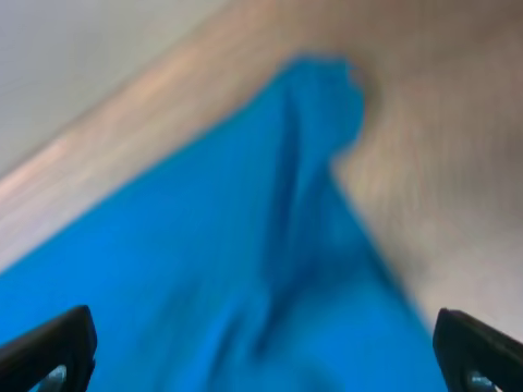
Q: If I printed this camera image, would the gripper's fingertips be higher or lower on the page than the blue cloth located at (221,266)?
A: Lower
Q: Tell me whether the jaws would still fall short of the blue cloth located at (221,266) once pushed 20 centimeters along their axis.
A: No
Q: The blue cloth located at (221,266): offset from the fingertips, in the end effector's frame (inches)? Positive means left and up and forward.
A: (1.6, -3.6, 5.9)
